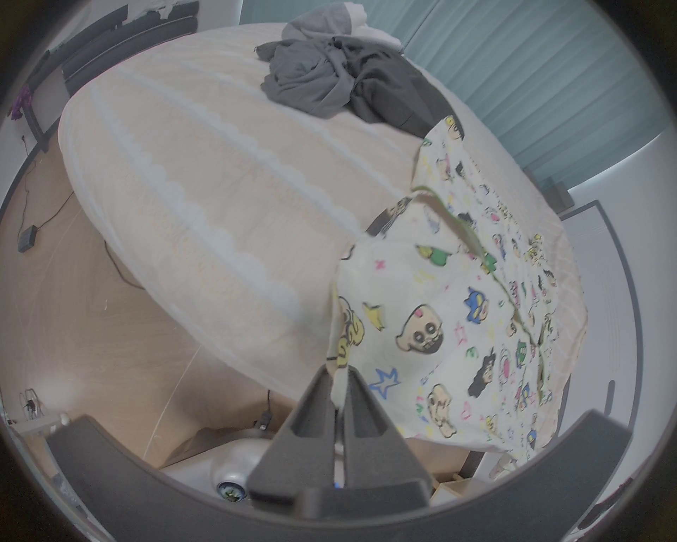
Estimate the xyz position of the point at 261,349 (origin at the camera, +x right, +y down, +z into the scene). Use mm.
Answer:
(-53, 54, 117)

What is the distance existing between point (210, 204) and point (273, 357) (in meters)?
0.12

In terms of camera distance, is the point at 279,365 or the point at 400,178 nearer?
the point at 279,365

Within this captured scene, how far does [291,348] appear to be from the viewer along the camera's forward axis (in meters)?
0.12

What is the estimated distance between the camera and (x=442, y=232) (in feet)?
0.57

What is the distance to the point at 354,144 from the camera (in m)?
0.18

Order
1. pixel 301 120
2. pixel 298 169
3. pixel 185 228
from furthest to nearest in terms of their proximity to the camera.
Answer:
pixel 301 120 > pixel 298 169 > pixel 185 228

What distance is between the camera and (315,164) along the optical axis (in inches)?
5.99

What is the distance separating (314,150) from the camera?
0.16 metres

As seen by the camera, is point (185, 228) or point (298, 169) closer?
point (185, 228)

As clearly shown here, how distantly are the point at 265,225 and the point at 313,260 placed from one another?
1.66 inches

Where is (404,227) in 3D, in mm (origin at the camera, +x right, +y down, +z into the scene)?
(60, -40, 158)

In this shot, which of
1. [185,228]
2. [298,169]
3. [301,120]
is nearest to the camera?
[185,228]

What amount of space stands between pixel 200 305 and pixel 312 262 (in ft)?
0.28

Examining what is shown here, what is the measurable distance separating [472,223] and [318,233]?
0.23 meters

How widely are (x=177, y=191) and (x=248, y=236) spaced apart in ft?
0.23

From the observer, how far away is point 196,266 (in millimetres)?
105

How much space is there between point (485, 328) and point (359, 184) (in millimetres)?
210

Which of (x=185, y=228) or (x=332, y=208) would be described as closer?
(x=185, y=228)

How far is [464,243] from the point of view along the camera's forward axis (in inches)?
7.24

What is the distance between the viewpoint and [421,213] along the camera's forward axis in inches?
6.60

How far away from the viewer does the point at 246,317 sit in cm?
11.2

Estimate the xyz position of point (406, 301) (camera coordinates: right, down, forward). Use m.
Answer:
(0.053, 0.023, 0.137)
